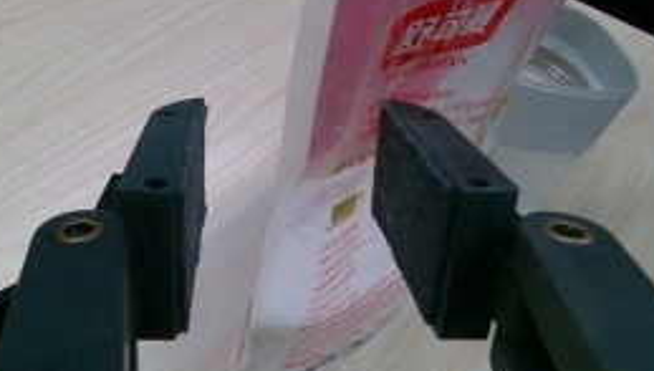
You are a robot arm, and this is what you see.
[request] What's the distance from my viewpoint to pixel x=18, y=198 in cm?
[reply] The distance from the camera to pixel x=18, y=198 comes out to 25.6 centimetres.
[request] What's the distance from my viewpoint to the pouch at x=428, y=34 in cm?
[reply] The distance from the camera to the pouch at x=428, y=34 comes out to 11.4 centimetres.
[request] What's the distance from my viewpoint to pixel x=69, y=104 in cm?
[reply] The distance from the camera to pixel x=69, y=104 comes out to 30.2 centimetres.
[request] What's the distance from my viewpoint to pixel x=428, y=347 in cm?
[reply] The distance from the camera to pixel x=428, y=347 comes out to 26.3 centimetres.
[request] What's the distance from my viewpoint to pixel x=579, y=114 in cm?
[reply] The distance from the camera to pixel x=579, y=114 comes out to 24.7 centimetres.
[request] What's the distance from my viewpoint to pixel x=534, y=311 in cm?
[reply] The distance from the camera to pixel x=534, y=311 comes out to 7.3 centimetres.
